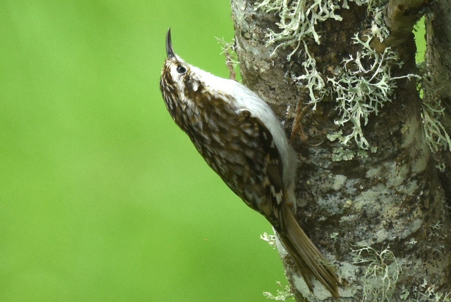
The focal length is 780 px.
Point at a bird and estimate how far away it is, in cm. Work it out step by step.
Position in the image: (243, 152)
Edge pixels: (166, 35), (338, 296)
Apparent size = sqrt((338 - 166)^2 + (296 - 35)^2) = 313 px
Actual size ≈ 13.4 cm
Depth = focal length * actual size / apparent size = 780 * 13.4 / 313 = 33.4 cm
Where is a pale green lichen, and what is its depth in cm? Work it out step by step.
Position in the image: (363, 88)
Edge pixels: (345, 144), (372, 36)
Apparent size = sqrt((372 - 345)^2 + (144 - 36)^2) = 111 px
Actual size ≈ 4.1 cm
Depth = focal length * actual size / apparent size = 780 * 4.1 / 111 = 28.8 cm
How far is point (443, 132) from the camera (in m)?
0.33
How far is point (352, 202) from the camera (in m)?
0.31
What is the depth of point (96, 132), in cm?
47.3
